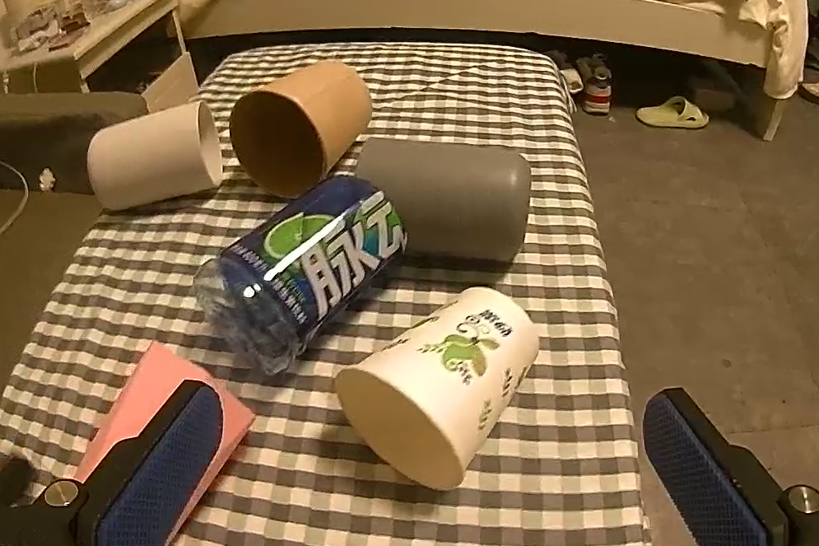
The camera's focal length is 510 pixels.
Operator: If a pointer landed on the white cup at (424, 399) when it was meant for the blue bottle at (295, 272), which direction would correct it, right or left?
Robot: Left
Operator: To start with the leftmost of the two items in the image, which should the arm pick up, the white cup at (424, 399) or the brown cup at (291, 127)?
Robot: The brown cup
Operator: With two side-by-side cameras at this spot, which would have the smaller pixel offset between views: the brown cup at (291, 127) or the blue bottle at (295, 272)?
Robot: The brown cup
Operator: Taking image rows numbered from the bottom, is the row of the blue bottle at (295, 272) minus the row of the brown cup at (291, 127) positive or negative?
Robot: Negative
